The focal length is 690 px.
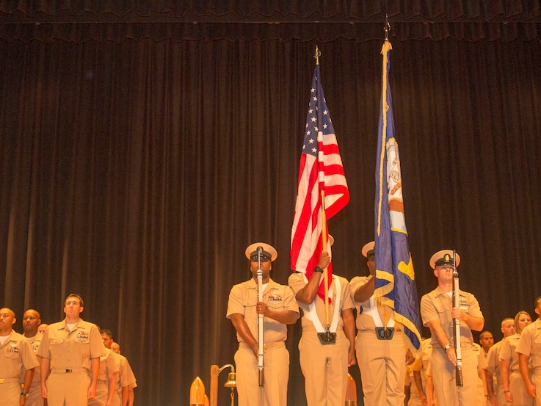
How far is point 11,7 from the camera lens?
959 cm

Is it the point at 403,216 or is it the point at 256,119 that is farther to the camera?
the point at 256,119

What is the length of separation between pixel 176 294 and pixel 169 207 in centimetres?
129

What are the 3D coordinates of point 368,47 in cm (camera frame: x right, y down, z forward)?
(153, -242, 1069)

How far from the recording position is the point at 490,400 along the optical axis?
25.7ft

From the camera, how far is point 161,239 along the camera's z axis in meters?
9.78

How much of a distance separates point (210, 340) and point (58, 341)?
291cm

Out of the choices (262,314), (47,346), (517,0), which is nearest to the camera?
(262,314)

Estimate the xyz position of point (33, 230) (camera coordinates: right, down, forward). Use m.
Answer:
(-3.40, 0.39, 9.90)

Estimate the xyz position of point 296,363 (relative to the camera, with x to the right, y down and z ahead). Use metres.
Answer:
(0.34, 2.14, 9.13)

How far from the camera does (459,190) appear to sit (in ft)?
33.2

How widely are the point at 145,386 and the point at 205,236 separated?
220 centimetres

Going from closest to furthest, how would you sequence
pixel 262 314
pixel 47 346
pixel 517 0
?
pixel 262 314 → pixel 47 346 → pixel 517 0

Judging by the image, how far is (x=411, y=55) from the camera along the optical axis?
10741 millimetres

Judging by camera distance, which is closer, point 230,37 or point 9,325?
point 9,325

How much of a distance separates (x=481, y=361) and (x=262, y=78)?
5.26 meters

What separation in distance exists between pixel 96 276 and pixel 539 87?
23.8 ft

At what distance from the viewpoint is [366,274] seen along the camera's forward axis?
9.81m

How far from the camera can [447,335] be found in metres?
5.83

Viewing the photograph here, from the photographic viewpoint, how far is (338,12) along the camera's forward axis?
383 inches

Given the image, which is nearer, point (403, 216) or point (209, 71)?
point (403, 216)

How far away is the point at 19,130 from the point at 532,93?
7.88 metres

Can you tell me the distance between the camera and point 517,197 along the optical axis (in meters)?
10.1
